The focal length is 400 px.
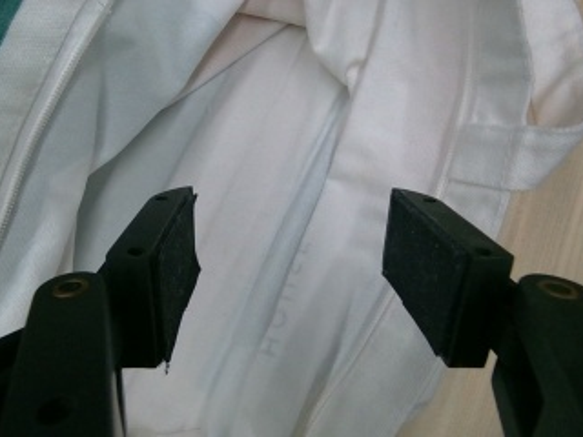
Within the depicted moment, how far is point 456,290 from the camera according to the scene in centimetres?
8.1

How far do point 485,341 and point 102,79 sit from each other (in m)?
0.176

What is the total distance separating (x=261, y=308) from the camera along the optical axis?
18.9 centimetres

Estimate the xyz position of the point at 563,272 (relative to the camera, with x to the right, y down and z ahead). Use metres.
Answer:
(0.126, 0.025, 0.191)

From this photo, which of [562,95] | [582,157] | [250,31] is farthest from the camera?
[250,31]

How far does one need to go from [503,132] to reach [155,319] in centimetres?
13.8

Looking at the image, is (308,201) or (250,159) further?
(250,159)

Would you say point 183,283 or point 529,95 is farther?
point 529,95

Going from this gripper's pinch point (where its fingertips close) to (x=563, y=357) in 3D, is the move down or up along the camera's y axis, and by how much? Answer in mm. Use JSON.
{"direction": "down", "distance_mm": 18}

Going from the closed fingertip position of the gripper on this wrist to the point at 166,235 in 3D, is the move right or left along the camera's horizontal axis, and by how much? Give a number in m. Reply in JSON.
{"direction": "left", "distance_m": 0.029}

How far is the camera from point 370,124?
0.607 feet

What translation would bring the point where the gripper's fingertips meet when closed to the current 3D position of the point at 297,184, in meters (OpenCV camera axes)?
(0.001, -0.019, 0.093)

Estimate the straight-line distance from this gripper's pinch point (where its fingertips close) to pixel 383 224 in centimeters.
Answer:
8.0

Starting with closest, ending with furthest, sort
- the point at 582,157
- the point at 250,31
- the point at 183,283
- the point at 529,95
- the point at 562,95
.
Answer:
the point at 183,283 < the point at 529,95 < the point at 562,95 < the point at 582,157 < the point at 250,31

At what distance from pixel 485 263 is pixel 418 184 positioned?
0.105m

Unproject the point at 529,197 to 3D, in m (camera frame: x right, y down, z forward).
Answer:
(0.116, -0.010, 0.200)

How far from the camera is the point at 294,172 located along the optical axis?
20.8cm

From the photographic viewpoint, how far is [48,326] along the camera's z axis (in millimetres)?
60

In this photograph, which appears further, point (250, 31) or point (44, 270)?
point (250, 31)

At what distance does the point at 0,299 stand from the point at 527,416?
0.176m

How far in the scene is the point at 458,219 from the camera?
0.095m

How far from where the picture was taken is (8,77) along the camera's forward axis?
13.9cm

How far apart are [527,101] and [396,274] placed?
3.41 inches

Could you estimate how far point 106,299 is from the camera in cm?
6.8

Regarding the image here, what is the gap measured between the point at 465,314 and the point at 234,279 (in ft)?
0.449

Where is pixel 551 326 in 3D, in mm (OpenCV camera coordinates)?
(41, 17, 66)

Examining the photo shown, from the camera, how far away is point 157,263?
0.077 metres
